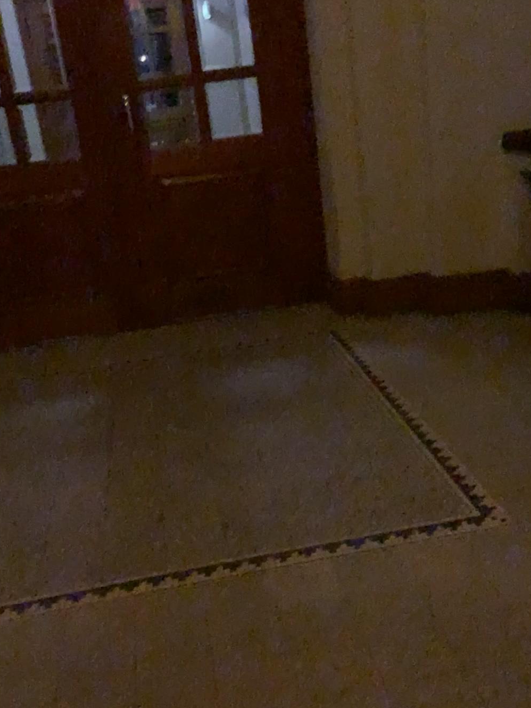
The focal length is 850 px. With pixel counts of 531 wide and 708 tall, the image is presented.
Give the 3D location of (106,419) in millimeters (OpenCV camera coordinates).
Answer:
(-735, 307, 3940)

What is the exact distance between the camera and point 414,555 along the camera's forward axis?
2541 millimetres

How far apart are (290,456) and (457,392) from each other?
902mm

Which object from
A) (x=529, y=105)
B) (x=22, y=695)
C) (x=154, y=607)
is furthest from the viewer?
(x=529, y=105)

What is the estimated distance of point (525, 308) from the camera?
189 inches

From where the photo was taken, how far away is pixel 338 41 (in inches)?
182

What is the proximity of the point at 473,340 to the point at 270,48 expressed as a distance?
6.89 feet

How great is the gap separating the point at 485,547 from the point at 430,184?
2723 millimetres

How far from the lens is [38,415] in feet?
13.4

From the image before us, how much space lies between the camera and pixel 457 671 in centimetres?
202

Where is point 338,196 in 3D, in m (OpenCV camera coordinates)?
(0.42, -0.91, 4.97)

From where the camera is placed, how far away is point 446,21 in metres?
4.47

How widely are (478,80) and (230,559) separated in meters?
3.09

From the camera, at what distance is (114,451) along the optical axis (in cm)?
357

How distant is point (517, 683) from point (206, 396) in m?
2.37

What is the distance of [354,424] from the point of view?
3550mm

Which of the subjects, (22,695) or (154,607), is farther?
(154,607)

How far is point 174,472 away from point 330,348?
5.05 feet

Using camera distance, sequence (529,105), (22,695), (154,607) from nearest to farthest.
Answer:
(22,695), (154,607), (529,105)

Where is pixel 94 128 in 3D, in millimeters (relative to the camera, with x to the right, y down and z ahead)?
(-996, -1313, 5049)

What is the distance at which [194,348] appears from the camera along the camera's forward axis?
487cm

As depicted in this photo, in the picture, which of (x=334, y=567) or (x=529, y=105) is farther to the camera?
(x=529, y=105)
